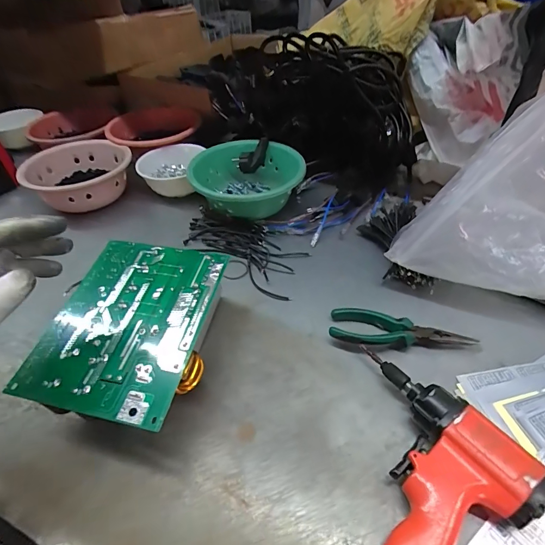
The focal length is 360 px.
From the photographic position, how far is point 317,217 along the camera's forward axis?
1.853 ft

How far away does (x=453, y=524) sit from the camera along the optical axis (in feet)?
0.88

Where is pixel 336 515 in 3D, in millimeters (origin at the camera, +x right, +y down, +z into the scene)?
(53, 200, 295)

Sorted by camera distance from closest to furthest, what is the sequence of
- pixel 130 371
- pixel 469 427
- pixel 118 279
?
pixel 469 427
pixel 130 371
pixel 118 279

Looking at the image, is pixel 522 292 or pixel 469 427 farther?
pixel 522 292

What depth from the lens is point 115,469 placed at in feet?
1.07

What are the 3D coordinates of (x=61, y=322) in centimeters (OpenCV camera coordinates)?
(-21.1, 5.0, 36.2)

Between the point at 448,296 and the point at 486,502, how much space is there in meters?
0.23

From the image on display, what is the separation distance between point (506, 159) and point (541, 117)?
45 mm

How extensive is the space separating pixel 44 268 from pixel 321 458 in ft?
0.99

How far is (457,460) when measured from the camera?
0.29 metres

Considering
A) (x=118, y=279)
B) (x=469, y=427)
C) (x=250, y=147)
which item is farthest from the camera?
(x=250, y=147)

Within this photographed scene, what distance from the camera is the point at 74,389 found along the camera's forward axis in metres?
0.32

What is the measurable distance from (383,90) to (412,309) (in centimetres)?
43.6

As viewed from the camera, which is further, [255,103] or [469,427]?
[255,103]

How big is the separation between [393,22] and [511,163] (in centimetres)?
49.8

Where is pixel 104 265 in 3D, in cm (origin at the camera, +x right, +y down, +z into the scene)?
(-19.0, -0.8, 40.9)

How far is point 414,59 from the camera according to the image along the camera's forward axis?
676mm

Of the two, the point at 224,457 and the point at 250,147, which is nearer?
the point at 224,457

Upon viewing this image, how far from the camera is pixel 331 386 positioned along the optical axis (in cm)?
37.6

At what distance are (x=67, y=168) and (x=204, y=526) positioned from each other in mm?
633

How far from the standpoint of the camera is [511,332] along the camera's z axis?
0.42 m

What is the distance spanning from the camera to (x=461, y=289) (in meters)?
0.44
